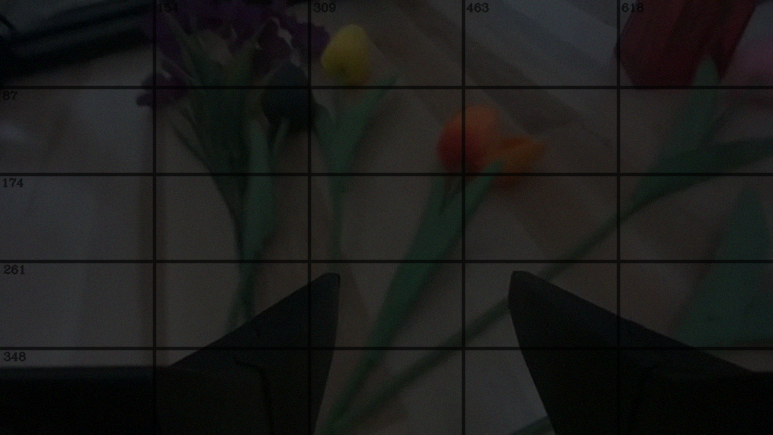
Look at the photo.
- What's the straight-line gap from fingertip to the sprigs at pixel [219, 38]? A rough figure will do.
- 317 millimeters
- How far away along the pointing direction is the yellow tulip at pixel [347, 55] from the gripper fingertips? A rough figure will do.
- 198 millimeters
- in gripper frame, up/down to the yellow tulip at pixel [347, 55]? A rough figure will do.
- Up by 67 millimeters
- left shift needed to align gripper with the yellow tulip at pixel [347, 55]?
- Yes
